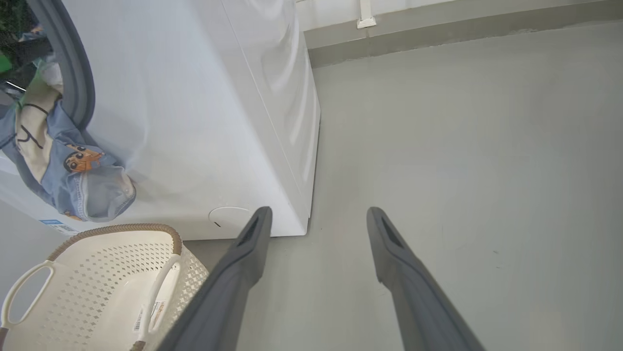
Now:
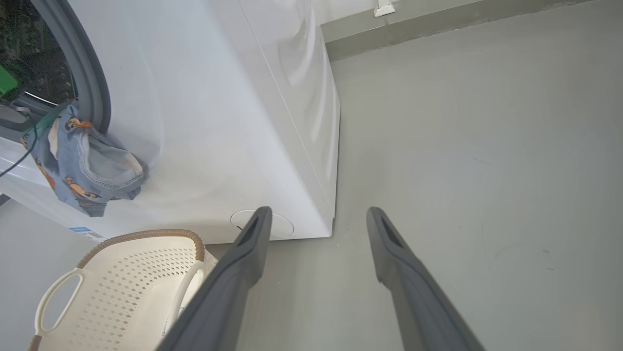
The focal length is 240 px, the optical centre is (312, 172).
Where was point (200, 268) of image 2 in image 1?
[176, 261]
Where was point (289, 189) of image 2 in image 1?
[267, 188]
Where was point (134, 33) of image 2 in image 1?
[126, 35]
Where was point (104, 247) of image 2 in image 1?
[77, 240]
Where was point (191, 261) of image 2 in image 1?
[166, 256]
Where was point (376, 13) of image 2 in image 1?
[359, 25]
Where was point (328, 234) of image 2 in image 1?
[303, 232]
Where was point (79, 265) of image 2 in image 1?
[50, 258]
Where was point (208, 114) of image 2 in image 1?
[192, 114]
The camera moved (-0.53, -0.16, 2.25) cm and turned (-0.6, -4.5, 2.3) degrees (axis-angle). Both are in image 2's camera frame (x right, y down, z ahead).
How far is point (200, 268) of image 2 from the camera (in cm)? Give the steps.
Match in image 1: (176, 261)
Lens distortion: small
With the camera's turn undone = (176, 261) rotated by (0.6, 4.5, -2.3) degrees = (204, 260)
Shift in y = 260 − 268 = -8 px, too small to triangulate
Depth ≈ 31.0 cm
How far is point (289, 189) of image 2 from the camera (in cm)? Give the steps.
Match in image 1: (267, 188)
Lens distortion: small
With the camera's turn undone = (267, 188) rotated by (0.6, 4.5, -2.3) degrees = (287, 187)
Shift in x = 287 − 289 = -2 px, too small to triangulate
Depth ≈ 30.7 cm
